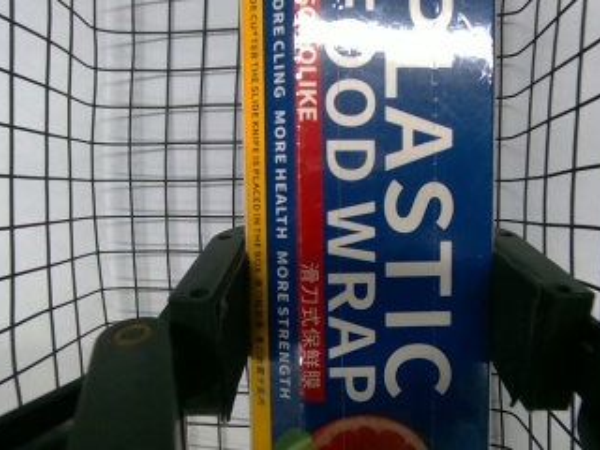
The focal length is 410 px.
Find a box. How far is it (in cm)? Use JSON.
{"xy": [368, 100], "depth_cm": 7.2}
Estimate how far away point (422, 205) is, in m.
0.074
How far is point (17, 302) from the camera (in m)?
0.158
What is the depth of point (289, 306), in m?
0.076
